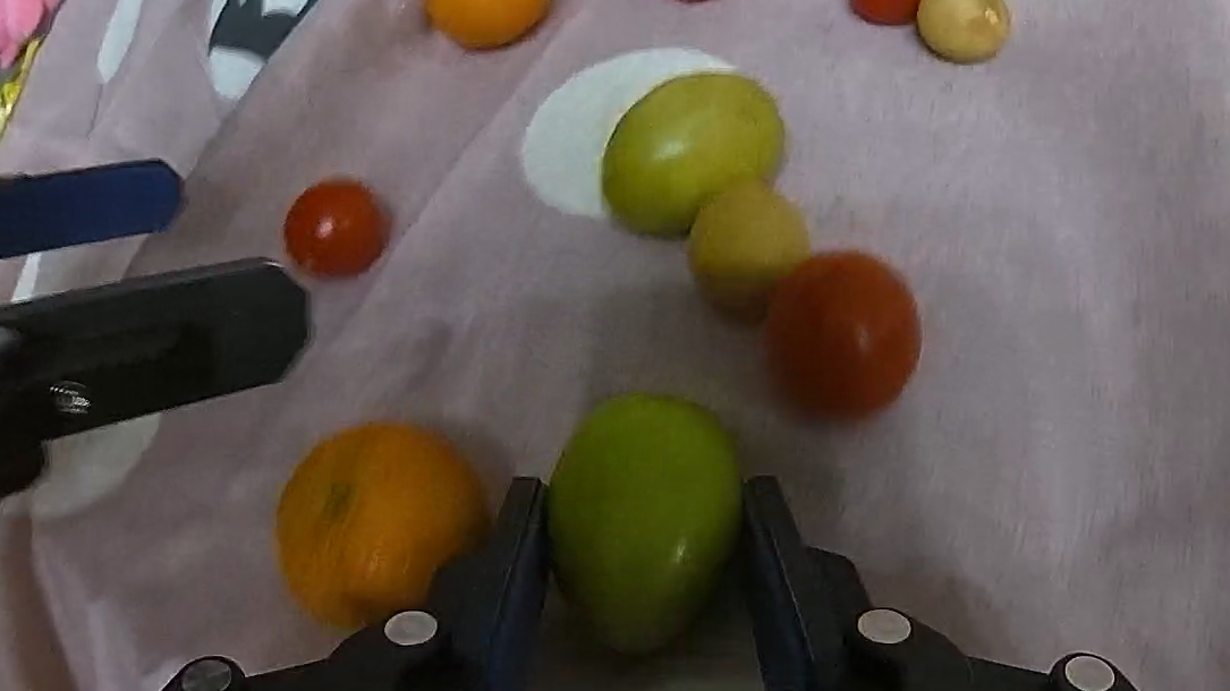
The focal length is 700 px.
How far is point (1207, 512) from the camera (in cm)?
8.4
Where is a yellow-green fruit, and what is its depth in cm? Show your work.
Pixel: (746, 242)
Endpoints: (705, 295), (783, 196)
Size in the image = sqrt((783 - 705)^2 + (295 - 196)^2) = 126 px
Actual size ≈ 2.4 cm
Distance from the camera = focal length * actual size / size in the image = 700 * 2.4 / 126 = 13.3 cm
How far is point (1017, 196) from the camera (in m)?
0.14
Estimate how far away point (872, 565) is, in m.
0.10
